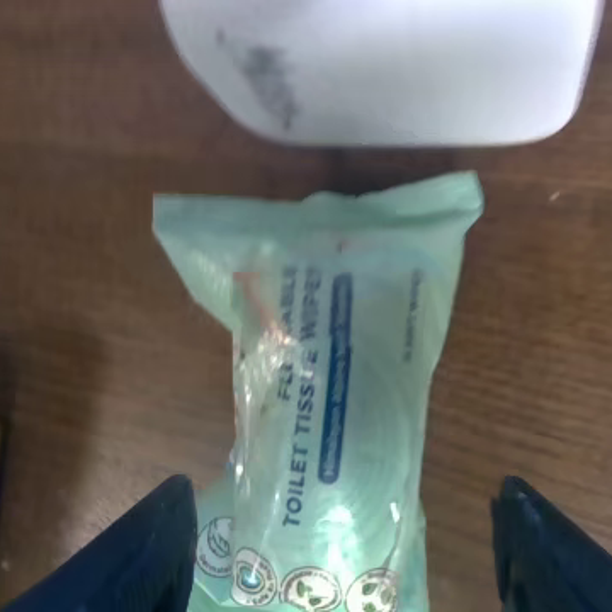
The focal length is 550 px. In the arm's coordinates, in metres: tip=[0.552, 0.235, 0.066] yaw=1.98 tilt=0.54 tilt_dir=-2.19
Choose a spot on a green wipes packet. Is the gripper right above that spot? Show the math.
Green wipes packet: pixel (325, 272)
Where the gripper would land: (374, 465)
Offset right in the picture ~ -0.011 m
Offset up in the picture ~ 0.042 m
Picture right, in the arm's axes = (cos(yaw), sin(yaw)) = (cos(1.98), sin(1.98)) = (-0.398, 0.917)
Picture up, in the arm's axes = (-sin(yaw), cos(yaw)) = (-0.917, -0.398)
Move = offset right * picture right + offset up * picture up = -0.011 * (-0.398, 0.917) + 0.042 * (-0.917, -0.398) = (-0.034, -0.027) m
Target = tip + move = (0.552, 0.235) + (-0.034, -0.027) = (0.518, 0.208) m
Length of the move = sqrt((-0.034)**2 + (-0.027)**2) = 0.043 m
Lined up (within 0.02 m)? 0.043 >= 0.02, so no
